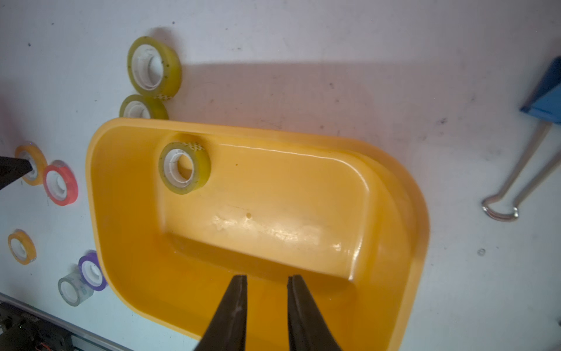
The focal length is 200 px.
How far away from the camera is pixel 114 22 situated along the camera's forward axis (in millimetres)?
201

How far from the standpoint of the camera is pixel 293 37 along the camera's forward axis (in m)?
0.161

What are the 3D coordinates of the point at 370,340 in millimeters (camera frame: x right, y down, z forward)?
(70, 111, 141)

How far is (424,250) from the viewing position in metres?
0.107

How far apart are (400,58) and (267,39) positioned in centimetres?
10.5

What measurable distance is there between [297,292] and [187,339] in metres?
0.282

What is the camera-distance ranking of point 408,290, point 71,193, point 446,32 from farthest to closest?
1. point 71,193
2. point 446,32
3. point 408,290

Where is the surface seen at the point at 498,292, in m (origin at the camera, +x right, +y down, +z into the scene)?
(0.182, 0.088, 0.158)

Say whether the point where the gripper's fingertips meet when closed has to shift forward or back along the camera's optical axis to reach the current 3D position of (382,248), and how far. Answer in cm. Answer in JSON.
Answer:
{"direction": "forward", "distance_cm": 5.6}

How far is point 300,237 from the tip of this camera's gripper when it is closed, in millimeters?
100

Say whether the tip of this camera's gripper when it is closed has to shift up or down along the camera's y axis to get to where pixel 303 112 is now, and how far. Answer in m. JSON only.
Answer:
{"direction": "up", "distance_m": 0.101}

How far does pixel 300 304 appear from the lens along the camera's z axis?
0.073 meters

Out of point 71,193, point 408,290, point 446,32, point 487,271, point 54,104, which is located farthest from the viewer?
point 71,193

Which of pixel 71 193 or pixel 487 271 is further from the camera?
pixel 71 193

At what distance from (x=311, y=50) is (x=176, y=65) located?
125 millimetres

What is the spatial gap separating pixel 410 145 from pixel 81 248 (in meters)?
0.433

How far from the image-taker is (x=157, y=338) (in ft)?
0.940

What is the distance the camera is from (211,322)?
0.067 metres

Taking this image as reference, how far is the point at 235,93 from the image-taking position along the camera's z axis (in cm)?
18.2

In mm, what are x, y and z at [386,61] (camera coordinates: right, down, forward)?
(85, -80, 147)

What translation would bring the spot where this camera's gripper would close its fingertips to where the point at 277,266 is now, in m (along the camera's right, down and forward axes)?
(0.004, 0.038, 0.109)

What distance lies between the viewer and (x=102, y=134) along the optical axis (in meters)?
0.150

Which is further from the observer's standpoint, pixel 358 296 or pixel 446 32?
pixel 358 296

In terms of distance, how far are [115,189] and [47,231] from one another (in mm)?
249

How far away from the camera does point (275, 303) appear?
19.2 centimetres

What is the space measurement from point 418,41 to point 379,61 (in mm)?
26

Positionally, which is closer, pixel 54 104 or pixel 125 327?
pixel 54 104
